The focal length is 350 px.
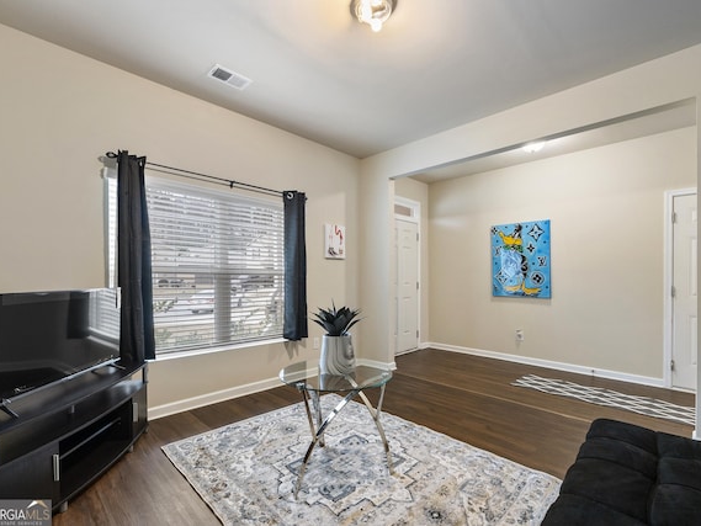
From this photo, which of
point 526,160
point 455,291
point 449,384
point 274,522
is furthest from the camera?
point 455,291

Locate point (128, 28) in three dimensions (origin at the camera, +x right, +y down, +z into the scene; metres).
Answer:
(-1.41, -1.50, 2.29)

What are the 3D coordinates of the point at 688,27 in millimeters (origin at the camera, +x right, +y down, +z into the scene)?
(2132, -1484, 2076)

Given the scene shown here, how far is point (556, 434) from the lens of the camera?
2469 millimetres

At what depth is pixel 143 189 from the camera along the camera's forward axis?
2.77m

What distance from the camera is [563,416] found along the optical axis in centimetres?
276

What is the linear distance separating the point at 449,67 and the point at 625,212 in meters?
2.80

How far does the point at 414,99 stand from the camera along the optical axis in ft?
9.98

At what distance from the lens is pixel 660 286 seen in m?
3.51

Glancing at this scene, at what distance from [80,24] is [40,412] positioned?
2.29 m

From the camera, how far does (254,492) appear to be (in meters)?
1.88

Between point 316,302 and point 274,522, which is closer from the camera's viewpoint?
point 274,522

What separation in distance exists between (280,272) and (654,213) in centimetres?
409

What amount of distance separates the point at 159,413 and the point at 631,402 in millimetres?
4135

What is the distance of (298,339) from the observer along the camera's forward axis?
372cm

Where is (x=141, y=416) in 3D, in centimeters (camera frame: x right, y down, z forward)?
(-148, 110, 254)

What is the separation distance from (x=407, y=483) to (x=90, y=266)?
2.60m

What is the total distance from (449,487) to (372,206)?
329cm

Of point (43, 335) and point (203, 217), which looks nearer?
point (43, 335)

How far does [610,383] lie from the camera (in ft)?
11.9

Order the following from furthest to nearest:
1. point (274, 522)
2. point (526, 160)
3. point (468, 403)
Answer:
1. point (526, 160)
2. point (468, 403)
3. point (274, 522)

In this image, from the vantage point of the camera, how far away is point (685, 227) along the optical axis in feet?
11.1

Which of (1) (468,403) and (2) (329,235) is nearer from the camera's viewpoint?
(1) (468,403)
